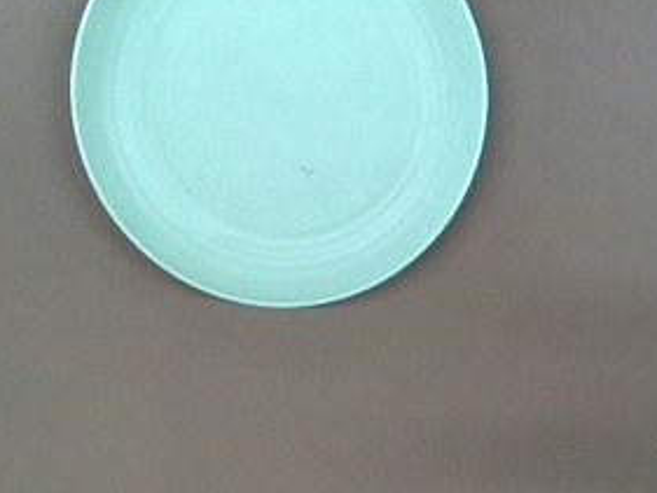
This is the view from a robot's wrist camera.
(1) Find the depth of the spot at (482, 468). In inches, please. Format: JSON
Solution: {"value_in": 22.3}
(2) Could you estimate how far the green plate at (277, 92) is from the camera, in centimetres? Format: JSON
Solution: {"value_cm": 52.3}
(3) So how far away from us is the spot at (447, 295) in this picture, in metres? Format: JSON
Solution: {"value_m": 0.547}
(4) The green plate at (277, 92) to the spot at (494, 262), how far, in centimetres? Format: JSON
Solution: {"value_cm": 16.1}
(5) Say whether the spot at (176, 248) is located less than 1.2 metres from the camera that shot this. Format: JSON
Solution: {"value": true}
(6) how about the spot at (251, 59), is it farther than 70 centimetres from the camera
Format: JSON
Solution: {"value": false}
